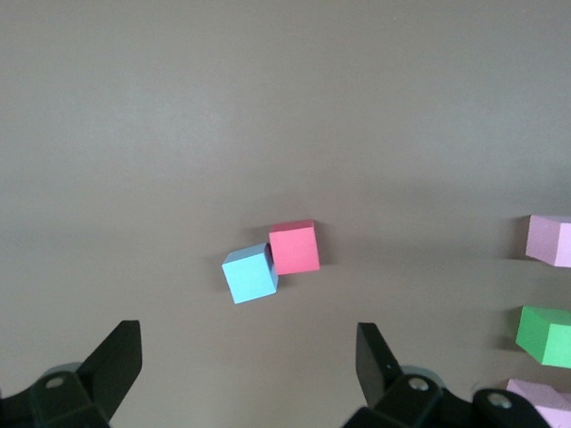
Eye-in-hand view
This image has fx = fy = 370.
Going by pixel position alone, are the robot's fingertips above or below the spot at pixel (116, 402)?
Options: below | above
above
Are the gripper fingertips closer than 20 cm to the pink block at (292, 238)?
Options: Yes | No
No
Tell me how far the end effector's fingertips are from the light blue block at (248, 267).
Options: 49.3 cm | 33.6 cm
33.6 cm
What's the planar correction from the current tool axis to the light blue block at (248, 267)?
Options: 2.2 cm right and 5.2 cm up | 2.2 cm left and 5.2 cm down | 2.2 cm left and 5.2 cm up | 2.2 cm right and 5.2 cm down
2.2 cm left and 5.2 cm down
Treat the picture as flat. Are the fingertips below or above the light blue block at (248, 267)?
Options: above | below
below
